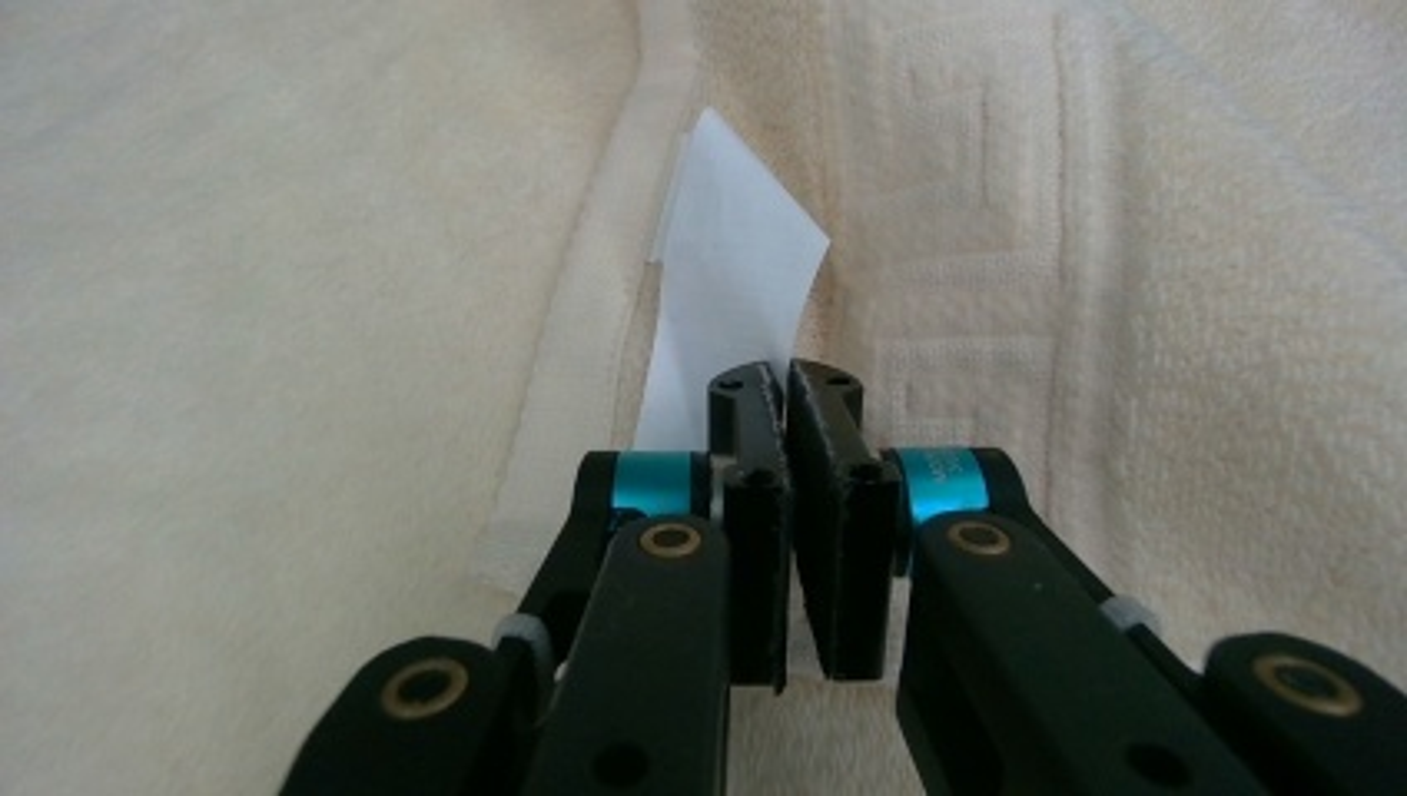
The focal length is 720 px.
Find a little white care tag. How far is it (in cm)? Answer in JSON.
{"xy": [741, 247], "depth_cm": 12.6}
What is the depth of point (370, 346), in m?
0.137
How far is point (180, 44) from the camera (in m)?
0.181
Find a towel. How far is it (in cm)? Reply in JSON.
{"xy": [333, 190], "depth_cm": 15.6}
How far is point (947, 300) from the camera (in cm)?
13.2
